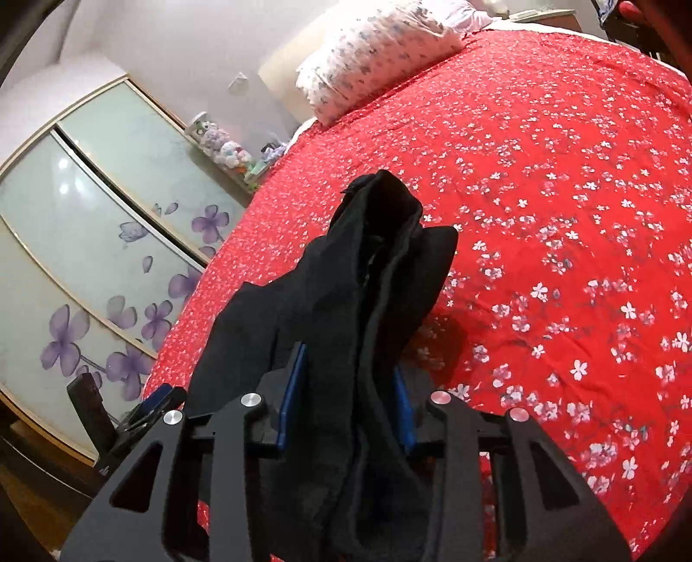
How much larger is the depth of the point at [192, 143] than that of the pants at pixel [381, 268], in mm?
1838 mm
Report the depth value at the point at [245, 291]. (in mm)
364 mm
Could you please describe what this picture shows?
Two black grippers are at a piece of black clothing on a bed with a red floral cover, with a patterned pillow at the far end and a wardrobe with purple flowers on its doors to the left.
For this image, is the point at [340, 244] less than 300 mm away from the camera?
yes
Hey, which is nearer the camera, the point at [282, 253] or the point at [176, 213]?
the point at [282, 253]
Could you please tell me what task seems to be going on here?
A piece of black clothing is being handled on a bed, possibly to fold it.
